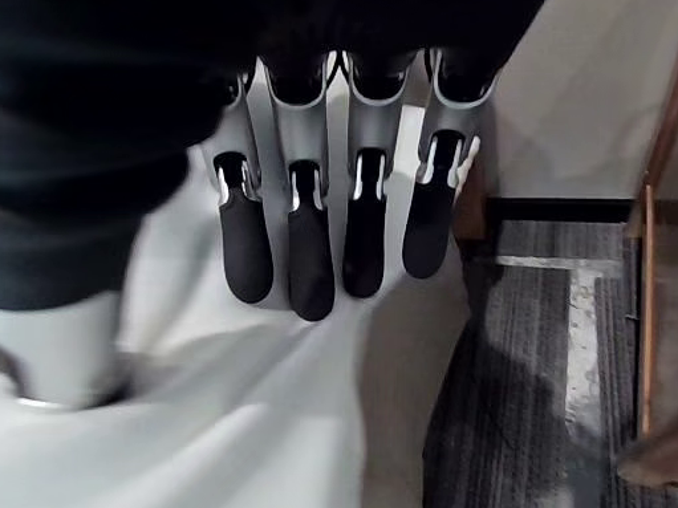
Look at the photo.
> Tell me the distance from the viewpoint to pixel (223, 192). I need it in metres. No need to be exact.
It's about 0.14 m away.
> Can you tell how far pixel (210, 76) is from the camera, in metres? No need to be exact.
Close to 0.07 m.
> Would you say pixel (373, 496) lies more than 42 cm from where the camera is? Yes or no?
no
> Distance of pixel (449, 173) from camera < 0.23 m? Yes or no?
yes
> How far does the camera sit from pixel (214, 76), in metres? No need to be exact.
It's about 0.07 m away.
